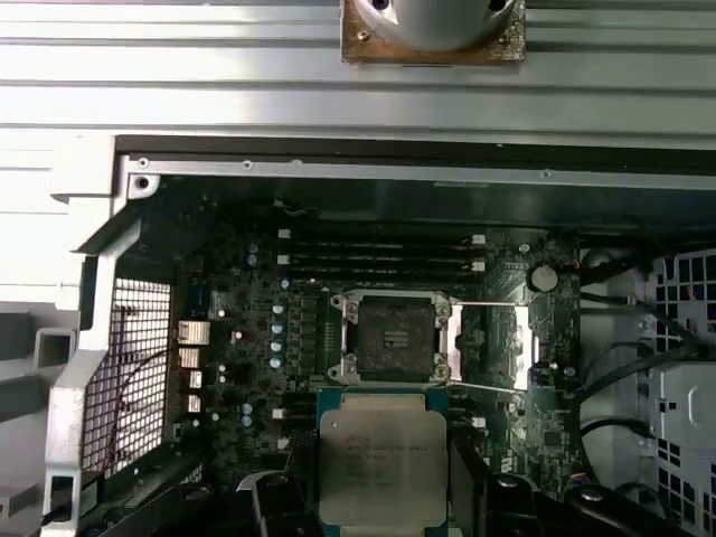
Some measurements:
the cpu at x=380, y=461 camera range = 148 mm
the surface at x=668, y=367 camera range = 322 mm
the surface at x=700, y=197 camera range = 221 mm
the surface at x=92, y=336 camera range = 215 mm
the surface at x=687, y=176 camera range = 204 mm
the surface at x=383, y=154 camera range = 205 mm
